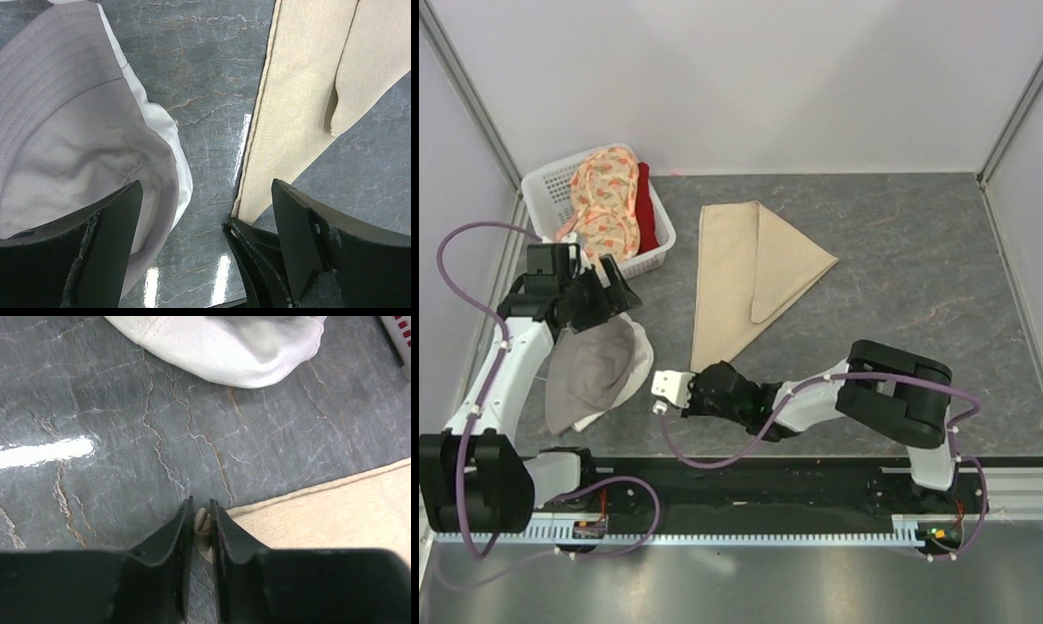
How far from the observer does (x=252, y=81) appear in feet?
0.972

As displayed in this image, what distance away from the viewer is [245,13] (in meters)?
0.271

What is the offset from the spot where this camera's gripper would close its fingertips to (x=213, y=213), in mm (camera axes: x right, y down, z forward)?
(7, 55, 169)

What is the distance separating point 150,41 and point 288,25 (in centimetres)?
16.7

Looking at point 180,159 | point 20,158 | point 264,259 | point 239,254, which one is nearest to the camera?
point 20,158

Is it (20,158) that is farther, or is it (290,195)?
(20,158)

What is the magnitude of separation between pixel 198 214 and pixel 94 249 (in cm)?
22.7

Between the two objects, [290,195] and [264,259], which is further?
[264,259]

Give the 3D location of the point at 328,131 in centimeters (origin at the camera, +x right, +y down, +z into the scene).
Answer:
(17.3, -3.4, 36.5)

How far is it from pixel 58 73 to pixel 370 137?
46.0 cm

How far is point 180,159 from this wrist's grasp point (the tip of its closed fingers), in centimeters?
9.9

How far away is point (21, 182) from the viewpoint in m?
0.195

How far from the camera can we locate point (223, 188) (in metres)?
0.316

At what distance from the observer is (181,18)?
24.3 centimetres

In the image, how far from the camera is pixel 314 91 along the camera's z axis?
1.117 ft

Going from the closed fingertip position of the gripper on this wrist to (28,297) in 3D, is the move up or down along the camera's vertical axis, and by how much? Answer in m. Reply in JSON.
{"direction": "down", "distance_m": 0.016}

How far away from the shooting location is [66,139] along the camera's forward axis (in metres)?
0.199

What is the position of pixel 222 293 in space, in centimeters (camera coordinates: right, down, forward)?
(2.0, 20.2, 36.3)

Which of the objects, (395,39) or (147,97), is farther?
(395,39)

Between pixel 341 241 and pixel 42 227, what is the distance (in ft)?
0.310

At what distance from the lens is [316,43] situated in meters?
0.321

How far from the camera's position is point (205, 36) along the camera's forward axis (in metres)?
0.258

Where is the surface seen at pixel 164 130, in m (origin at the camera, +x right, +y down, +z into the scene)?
(-0.042, -0.023, 0.235)

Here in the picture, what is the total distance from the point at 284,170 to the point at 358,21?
23.1cm

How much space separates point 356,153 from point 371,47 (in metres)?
0.165

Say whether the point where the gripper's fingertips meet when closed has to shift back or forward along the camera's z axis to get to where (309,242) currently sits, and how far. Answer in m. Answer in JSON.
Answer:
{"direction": "back", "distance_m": 0.055}

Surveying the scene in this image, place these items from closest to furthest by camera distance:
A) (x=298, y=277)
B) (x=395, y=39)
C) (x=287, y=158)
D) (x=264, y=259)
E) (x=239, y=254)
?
(x=298, y=277), (x=264, y=259), (x=239, y=254), (x=287, y=158), (x=395, y=39)
